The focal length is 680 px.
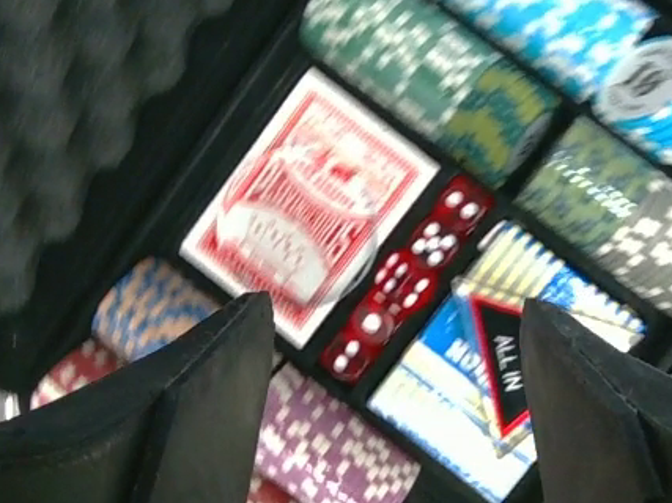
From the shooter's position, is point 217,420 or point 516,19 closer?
point 217,420

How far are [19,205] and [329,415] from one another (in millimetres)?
137

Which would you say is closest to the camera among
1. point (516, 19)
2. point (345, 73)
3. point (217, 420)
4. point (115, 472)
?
point (115, 472)

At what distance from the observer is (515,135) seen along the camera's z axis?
233mm

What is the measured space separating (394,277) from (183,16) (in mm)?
124

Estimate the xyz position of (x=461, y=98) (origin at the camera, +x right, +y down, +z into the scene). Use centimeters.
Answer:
(4.5, -5.4, 23.5)

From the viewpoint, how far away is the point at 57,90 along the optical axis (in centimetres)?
23.4

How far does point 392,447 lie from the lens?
26.8 centimetres

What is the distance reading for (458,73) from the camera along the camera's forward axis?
235mm

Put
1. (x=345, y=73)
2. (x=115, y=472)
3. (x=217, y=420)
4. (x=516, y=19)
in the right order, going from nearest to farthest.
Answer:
(x=115, y=472) → (x=217, y=420) → (x=516, y=19) → (x=345, y=73)

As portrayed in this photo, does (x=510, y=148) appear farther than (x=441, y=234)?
No

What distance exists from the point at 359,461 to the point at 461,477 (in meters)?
0.042

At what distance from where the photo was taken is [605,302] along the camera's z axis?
0.246 meters

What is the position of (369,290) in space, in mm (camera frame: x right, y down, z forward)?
(14, 15, 268)

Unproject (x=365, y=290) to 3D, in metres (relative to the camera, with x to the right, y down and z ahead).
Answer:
(0.012, 0.015, 0.269)

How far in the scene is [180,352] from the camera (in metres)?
0.110

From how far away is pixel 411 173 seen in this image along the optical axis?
10.34 inches

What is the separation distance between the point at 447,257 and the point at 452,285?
0.44 inches

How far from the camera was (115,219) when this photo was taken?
0.277 meters

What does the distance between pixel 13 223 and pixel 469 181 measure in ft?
0.553

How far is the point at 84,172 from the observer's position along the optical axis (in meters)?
0.267

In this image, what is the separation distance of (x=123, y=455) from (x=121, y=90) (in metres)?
0.203

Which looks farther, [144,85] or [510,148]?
[144,85]
